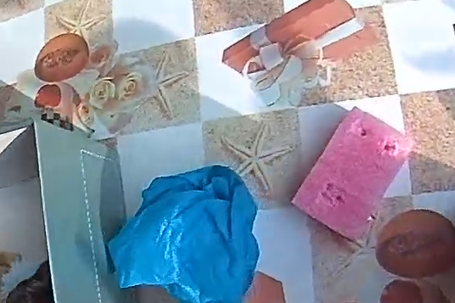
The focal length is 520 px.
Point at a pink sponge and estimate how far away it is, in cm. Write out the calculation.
Position in the image: (342, 191)
Opposite edges: (324, 225), (385, 124)
Size in pixels = sqrt((385 - 324)**2 + (225 - 124)**2) = 118 px
Real size ~ 6.9 cm
Depth = focal length * real size / size in pixels = 520 * 6.9 / 118 = 30.4 cm
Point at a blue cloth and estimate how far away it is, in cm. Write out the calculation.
Position in the image: (191, 241)
Opposite edges: (170, 293), (214, 165)
Size in pixels = sqrt((214 - 170)**2 + (293 - 165)**2) = 135 px
Real size ~ 8.2 cm
Depth = focal length * real size / size in pixels = 520 * 8.2 / 135 = 31.6 cm
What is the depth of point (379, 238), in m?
0.303
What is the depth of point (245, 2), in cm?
34.1
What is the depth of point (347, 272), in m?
0.309
